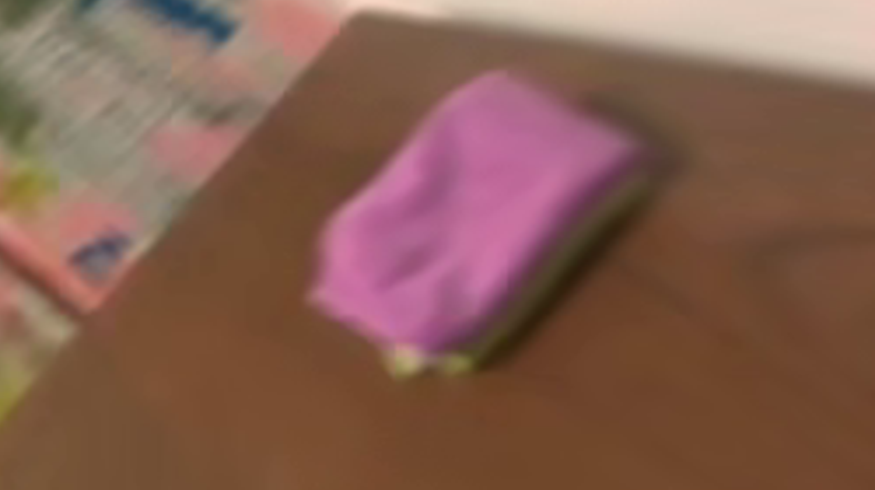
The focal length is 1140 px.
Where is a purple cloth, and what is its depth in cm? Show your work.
Pixel: (512, 162)
Endpoints: (358, 331), (566, 105)
Size in the image = √((566 - 358)² + (331 - 105)²) = 307 px
Physical size ≈ 16.6 cm
Distance from the camera = focal length · physical size / size in the image = 1140 · 16.6 / 307 = 61.6 cm
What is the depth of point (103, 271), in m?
1.229
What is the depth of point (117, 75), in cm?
117.6
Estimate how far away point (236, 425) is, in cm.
72.3
